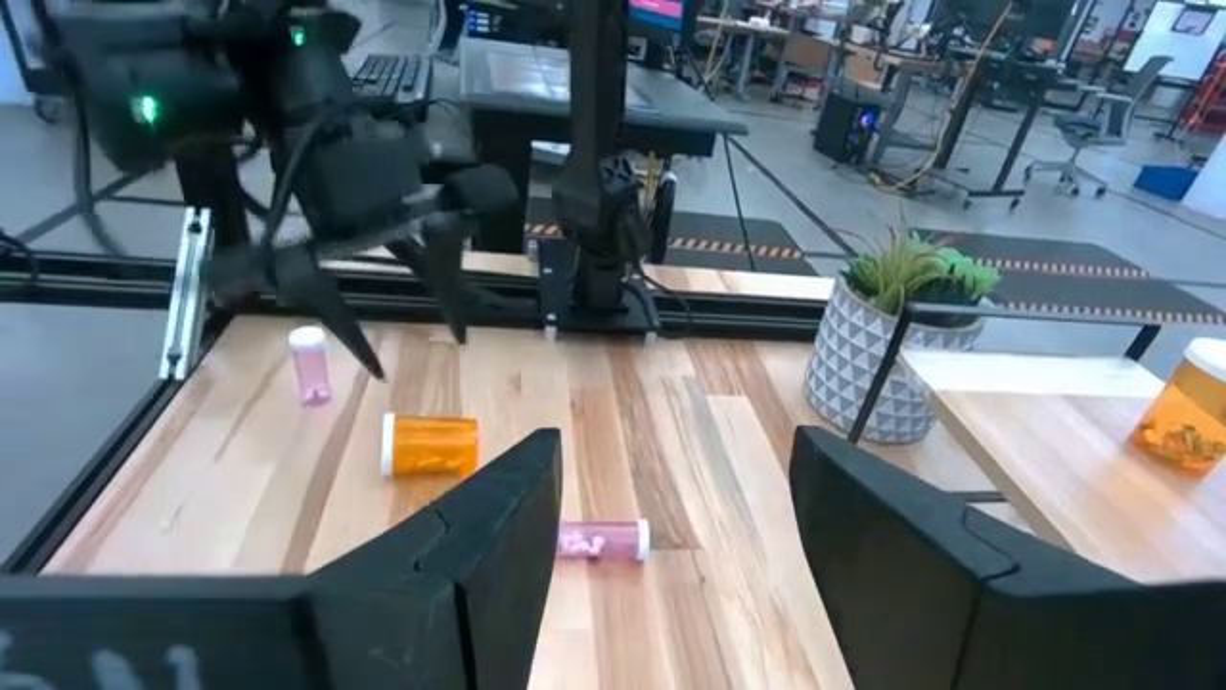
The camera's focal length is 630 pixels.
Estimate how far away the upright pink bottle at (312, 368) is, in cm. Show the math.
True size ≈ 6.7 cm
Edges: (305, 326), (318, 403)
Size in the image = √((318 - 305)² + (403 - 326)²) = 78 px
Depth = focal length · true size / size in the image = 630 · 6.7 / 78 = 54.1 cm
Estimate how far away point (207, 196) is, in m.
0.562
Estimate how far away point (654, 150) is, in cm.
106.6
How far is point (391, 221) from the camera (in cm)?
35.5
